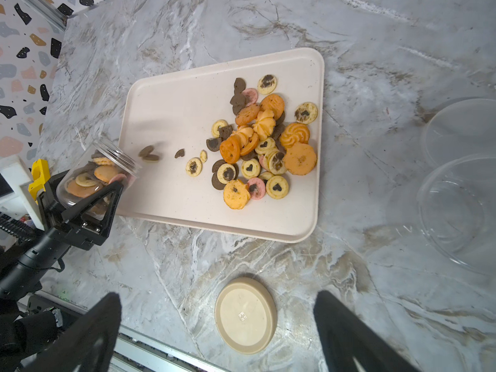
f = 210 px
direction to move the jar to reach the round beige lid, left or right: right
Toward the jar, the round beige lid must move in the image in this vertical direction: up.
